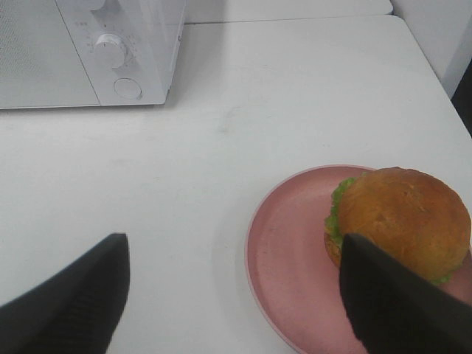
Operator: Left of the end effector or right of it, where's the burger at (403, 218)?
Robot: right
Operator: How far should you strafe to line up with the flat round pink plate at (287, 251) in millimetres? Leave out the unit. Positive means right.
Robot: 58
Operator: Compute the distance along the gripper's forward axis from the finger tips to the flat round pink plate at (287, 251). Give it in millimetres. Leave out the unit.
Robot: 222
